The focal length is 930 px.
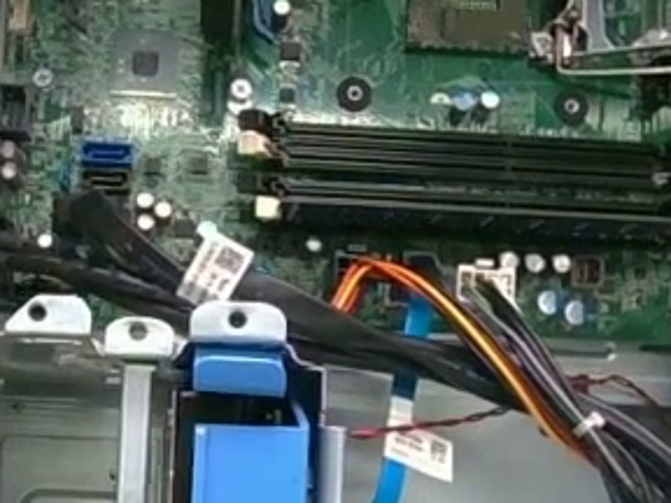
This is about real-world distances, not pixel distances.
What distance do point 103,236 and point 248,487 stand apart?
0.115 m

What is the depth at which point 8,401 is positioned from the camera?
303 mm

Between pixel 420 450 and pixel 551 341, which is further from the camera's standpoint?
pixel 551 341

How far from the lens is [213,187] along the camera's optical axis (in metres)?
0.312

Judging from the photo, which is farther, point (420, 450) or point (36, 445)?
point (36, 445)

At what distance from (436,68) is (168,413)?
198 mm

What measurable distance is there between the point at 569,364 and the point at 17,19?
0.221 metres

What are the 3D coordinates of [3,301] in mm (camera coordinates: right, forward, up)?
(-106, 286, -15)

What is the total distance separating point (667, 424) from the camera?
32.7 cm

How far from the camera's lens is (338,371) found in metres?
0.267

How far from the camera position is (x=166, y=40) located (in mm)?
319

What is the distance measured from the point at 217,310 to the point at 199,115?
0.534ft

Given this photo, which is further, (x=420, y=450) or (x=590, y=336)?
(x=590, y=336)

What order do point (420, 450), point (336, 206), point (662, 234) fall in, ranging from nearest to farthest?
1. point (420, 450)
2. point (336, 206)
3. point (662, 234)

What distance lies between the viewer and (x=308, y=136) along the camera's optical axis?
31.3cm

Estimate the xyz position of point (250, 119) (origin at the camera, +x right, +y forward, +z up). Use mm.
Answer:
(-28, 301, 41)

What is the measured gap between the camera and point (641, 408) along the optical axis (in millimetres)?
328

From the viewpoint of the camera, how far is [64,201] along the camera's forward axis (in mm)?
269

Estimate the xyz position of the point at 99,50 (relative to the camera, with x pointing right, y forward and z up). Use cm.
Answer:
(-8.0, 31.5, 6.7)

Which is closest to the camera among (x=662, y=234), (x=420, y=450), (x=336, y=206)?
(x=420, y=450)

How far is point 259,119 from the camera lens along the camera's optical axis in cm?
30.1

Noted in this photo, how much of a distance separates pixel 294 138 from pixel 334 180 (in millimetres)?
19

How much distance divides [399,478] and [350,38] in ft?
0.506
